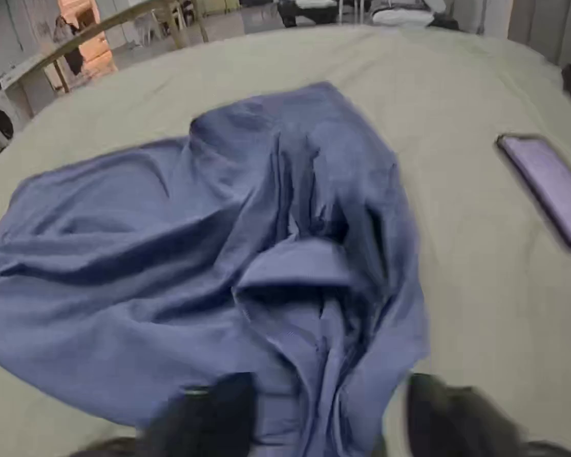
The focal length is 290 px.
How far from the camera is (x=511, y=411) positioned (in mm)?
106

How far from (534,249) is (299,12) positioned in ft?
12.28

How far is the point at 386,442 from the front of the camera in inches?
4.59

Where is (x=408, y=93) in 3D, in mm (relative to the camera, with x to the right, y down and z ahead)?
(167, -196, 360)

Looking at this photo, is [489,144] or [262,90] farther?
[262,90]

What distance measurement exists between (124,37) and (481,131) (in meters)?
7.77

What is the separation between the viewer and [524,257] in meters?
0.17

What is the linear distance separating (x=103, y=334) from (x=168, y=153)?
20.8 cm

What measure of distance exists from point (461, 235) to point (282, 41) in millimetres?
745

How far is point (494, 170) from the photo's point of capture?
0.767 feet

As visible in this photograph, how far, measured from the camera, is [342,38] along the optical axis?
65.3cm

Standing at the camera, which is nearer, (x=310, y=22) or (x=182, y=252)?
(x=182, y=252)

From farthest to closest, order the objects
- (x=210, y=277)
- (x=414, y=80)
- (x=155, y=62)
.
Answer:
(x=155, y=62)
(x=414, y=80)
(x=210, y=277)

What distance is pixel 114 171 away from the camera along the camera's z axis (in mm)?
326

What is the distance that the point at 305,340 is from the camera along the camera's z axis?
13.0cm

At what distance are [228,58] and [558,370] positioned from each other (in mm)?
803

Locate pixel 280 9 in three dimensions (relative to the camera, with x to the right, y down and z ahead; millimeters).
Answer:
(-172, -2682, 2947)

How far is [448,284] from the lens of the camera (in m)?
0.17

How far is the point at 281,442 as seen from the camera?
0.12 meters

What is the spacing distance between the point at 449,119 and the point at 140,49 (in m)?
7.07

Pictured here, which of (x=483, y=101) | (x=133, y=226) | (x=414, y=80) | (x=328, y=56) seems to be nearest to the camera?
(x=133, y=226)

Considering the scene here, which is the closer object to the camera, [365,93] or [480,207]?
[480,207]

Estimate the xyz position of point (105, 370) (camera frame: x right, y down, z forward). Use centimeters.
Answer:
(-12.8, 9.2, 16.1)
